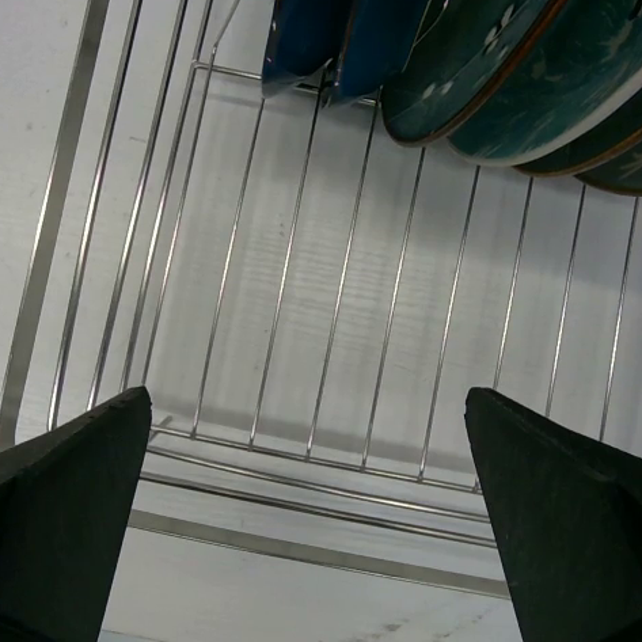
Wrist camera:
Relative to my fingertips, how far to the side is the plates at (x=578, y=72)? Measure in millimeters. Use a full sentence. The sideways correction needed to align the end effector with the plates at (x=578, y=72) is 93 millimeters right.
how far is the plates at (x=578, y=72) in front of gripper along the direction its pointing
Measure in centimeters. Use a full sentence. Along the gripper's pointing direction, the plates at (x=578, y=72) lies ahead of the fingertips by 10.0 centimeters.
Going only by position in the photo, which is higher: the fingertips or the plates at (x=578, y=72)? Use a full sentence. The plates at (x=578, y=72) is higher in the photo.
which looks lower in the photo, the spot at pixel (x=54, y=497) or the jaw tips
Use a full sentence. The spot at pixel (x=54, y=497) is lower in the photo.
